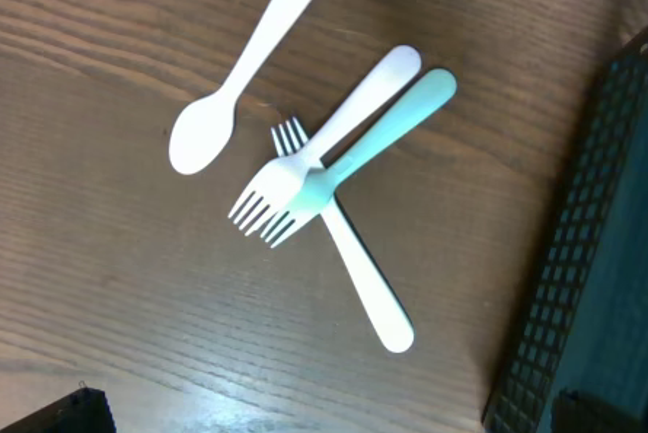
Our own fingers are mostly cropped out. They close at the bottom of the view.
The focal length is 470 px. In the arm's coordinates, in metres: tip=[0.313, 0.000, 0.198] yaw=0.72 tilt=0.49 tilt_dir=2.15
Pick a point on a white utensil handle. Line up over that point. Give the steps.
White utensil handle: at (383, 306)
Where the gripper would land: (301, 309)
Offset right in the picture ≈ 0.053 m
Offset up in the picture ≈ 0.001 m
Picture right, in the arm's axes = (cos(yaw), sin(yaw)) = (cos(0.72), sin(0.72)) = (0.752, 0.659)
Picture up, in the arm's axes = (-sin(yaw), cos(yaw)) = (-0.659, 0.752)
Move = offset right * picture right + offset up * picture up = 0.053 * (0.752, 0.659) + 0.001 * (-0.659, 0.752) = (0.039, 0.036) m
Goal = tip + move = (0.313, 0.000) + (0.039, 0.036) = (0.352, 0.036) m
Distance to move = sqrt(0.039^2 + 0.036^2) = 0.053 m
Already lined up (within 0.02 m)? 0.053 >= 0.02, so no
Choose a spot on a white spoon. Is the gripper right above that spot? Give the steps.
White spoon: at (201, 131)
Where the gripper would land: (301, 309)
Offset right in the picture ≈ -0.063 m
Offset up in the picture ≈ 0.111 m
Picture right, in the arm's axes = (cos(yaw), sin(yaw)) = (cos(0.72), sin(0.72)) = (0.752, 0.659)
Picture up, in the arm's axes = (-sin(yaw), cos(yaw)) = (-0.659, 0.752)
Move = offset right * picture right + offset up * picture up = -0.063 * (0.752, 0.659) + 0.111 * (-0.659, 0.752) = (-0.121, 0.042) m
Goal = tip + move = (0.313, 0.000) + (-0.121, 0.042) = (0.192, 0.042) m
Distance to move = sqrt((-0.121)^2 + 0.042^2) = 0.128 m
Lined up (within 0.02 m)? 0.128 >= 0.02, so no
